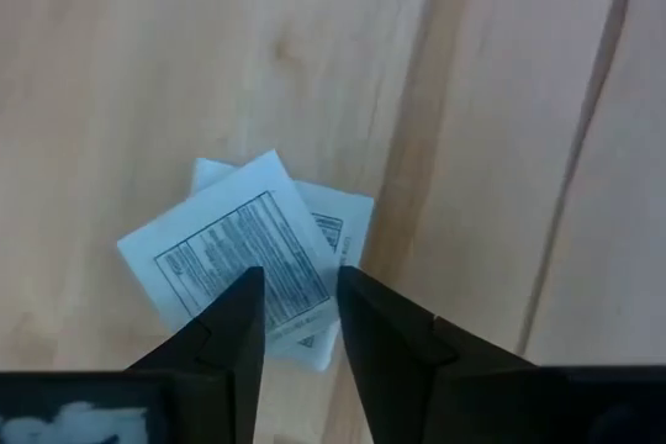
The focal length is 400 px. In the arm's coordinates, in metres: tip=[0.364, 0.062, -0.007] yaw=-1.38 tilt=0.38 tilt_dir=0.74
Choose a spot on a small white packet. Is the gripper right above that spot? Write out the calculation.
Small white packet: pixel (241, 227)
Where the gripper would land: (312, 290)
Gap right in the image ≈ -0.019 m
Gap up in the image ≈ 0.017 m
Image right, in the arm's axes = (cos(yaw), sin(yaw)) = (cos(-1.38), sin(-1.38)) = (0.190, -0.982)
Image up, in the arm's axes = (-sin(yaw), cos(yaw)) = (0.982, 0.190)
Move = gap right × image right + gap up × image up = -0.019 × (0.190, -0.982) + 0.017 × (0.982, 0.190) = (0.013, 0.022) m
Target = tip + move = (0.364, 0.062) + (0.013, 0.022) = (0.377, 0.084) m
Length of the move = √(0.013² + 0.022²) = 0.026 m
Lined up (within 0.02 m)? 0.026 ≥ 0.02, so no
